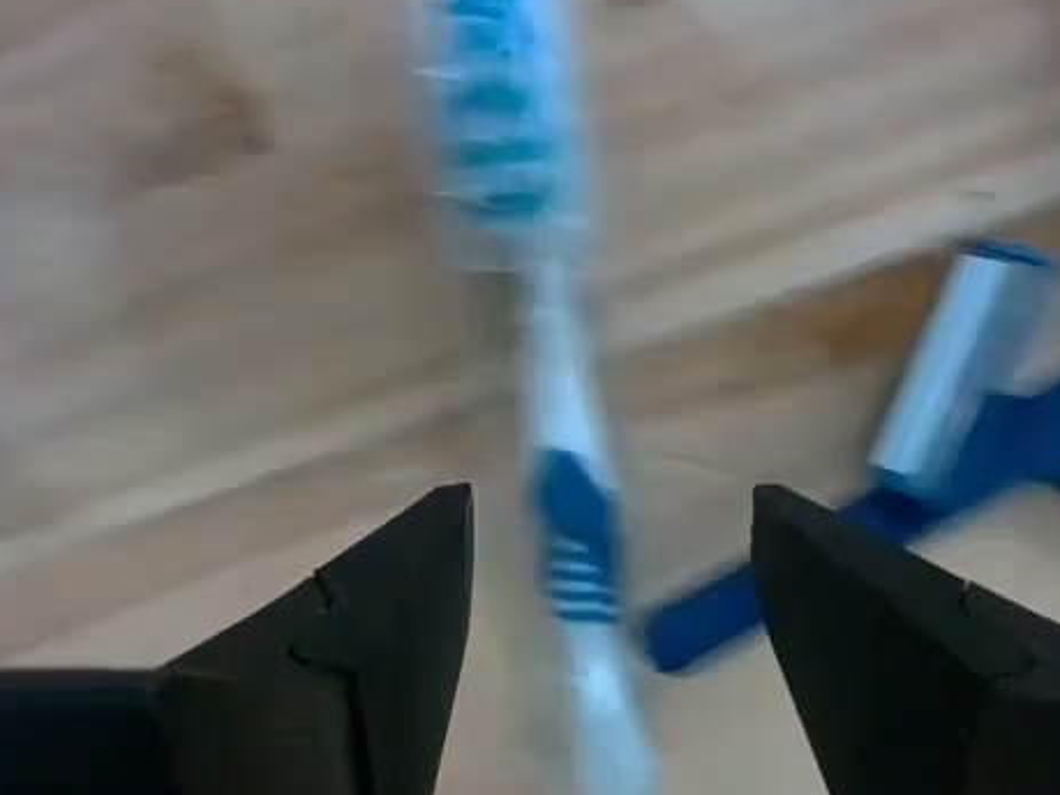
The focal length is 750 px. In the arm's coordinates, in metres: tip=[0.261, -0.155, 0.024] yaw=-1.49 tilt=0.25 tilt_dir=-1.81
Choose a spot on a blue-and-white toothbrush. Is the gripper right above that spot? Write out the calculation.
Blue-and-white toothbrush: pixel (495, 38)
Where the gripper would land: (593, 498)
Error right in the picture ≈ -0.013 m
Error up in the picture ≈ 0.064 m
Picture right, in the arm's axes = (cos(yaw), sin(yaw)) = (cos(-1.49), sin(-1.49)) = (0.081, -0.997)
Picture up, in the arm's axes = (-sin(yaw), cos(yaw)) = (0.997, 0.081)
Move = error right · picture right + error up · picture up = -0.013 · (0.081, -0.997) + 0.064 · (0.997, 0.081) = (0.063, 0.018) m
Target = tip + move = (0.261, -0.155) + (0.063, 0.018) = (0.324, -0.137) m
Distance to move = √(0.063² + 0.018²) = 0.066 m
Lined up (within 0.02 m)? 0.066 ≥ 0.02, so no
